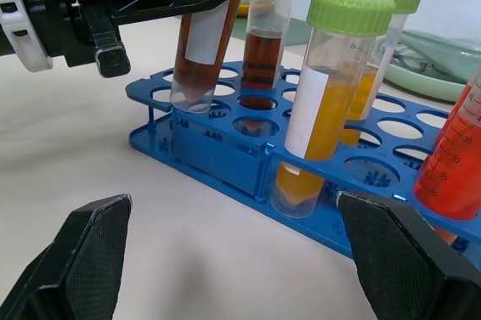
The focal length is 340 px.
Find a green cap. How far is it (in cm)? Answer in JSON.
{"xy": [349, 17], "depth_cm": 13.2}
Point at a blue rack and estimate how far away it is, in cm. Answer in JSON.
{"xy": [210, 148], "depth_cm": 21.3}
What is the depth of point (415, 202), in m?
0.161
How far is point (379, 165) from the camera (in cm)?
18.8
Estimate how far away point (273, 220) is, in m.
0.209
